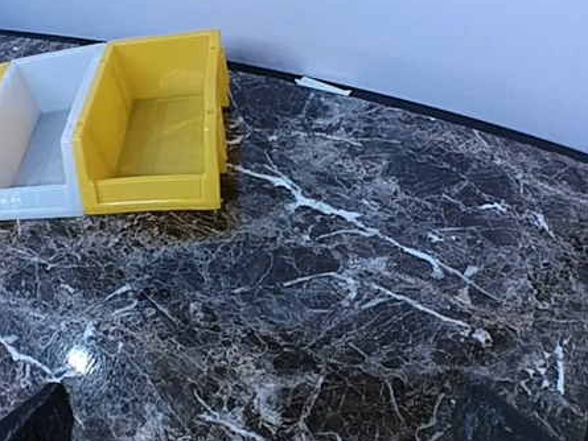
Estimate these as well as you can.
Estimate, in the real 3D scene, the distance from pixel x=375, y=365 to pixel x=12, y=141.
Estimated: 40.8 centimeters.
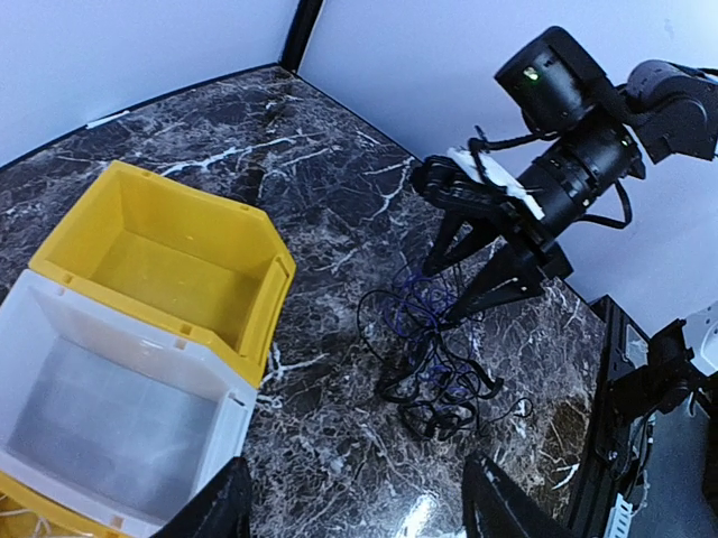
Estimate, in the real 3D scene, the distance from pixel x=254, y=56 to pixel x=405, y=36.
Estimated: 26.4 centimeters.
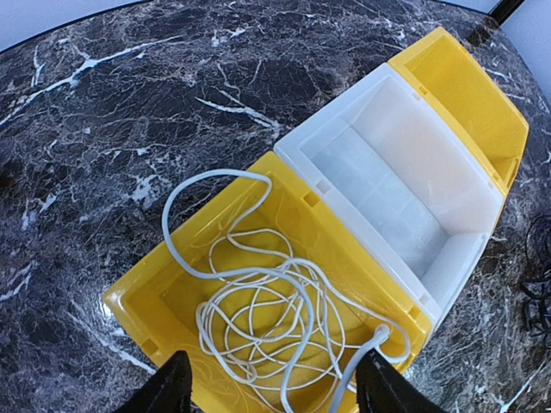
Estimate, in the real 3D scene, the distance from pixel x=199, y=206 to pixel x=368, y=296.
Estimated: 13.9 centimeters.
